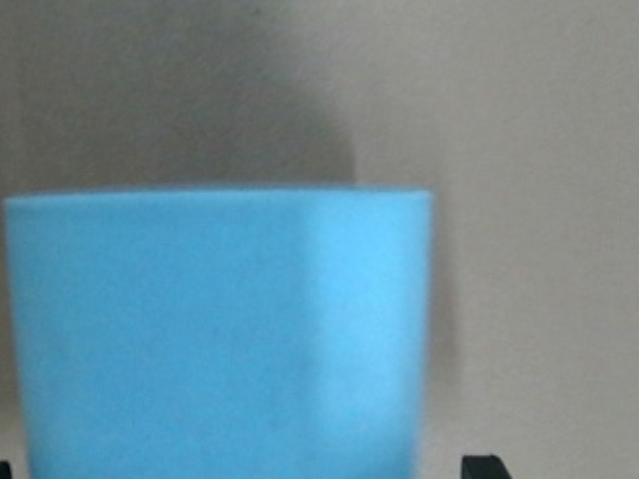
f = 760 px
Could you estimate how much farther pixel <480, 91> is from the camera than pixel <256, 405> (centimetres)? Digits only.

5.6

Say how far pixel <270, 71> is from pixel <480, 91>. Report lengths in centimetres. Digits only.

5.0

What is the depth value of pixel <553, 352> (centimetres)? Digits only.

19.3

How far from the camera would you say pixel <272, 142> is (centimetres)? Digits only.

18.1

